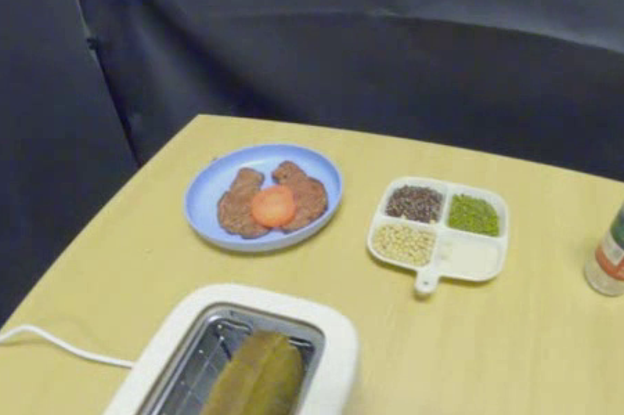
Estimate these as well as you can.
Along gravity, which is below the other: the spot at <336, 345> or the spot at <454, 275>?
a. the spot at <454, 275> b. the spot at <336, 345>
a

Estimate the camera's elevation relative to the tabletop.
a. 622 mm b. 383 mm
b

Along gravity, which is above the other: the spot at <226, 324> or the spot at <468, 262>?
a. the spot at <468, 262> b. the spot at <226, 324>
b

